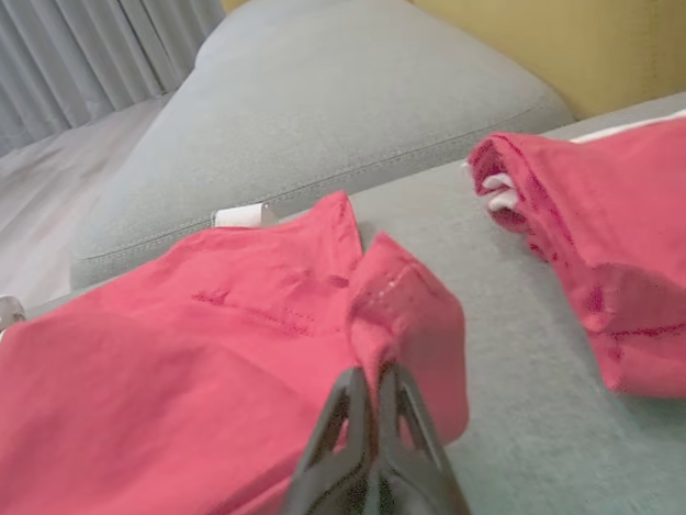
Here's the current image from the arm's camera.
Calculate the distance from the spot at <681, 284> to the spot at <632, 238>. (Unit: inches)
Answer:
around 0.8 inches
Estimate the true distance between the spot at <386, 153> and the spot at <357, 93>. (Unit: inches)
Answer:
around 4.8 inches
Depth of the spot at <575, 58> from the viewer in inches?
Answer:
around 22.1 inches
How distant is the spot at <55, 247> from the spot at <575, 58> in inches?
Answer:
around 63.2 inches
Are the camera and the spot at <632, 238> separated by more than 9 inches? Reply YES or NO.
Answer:
NO
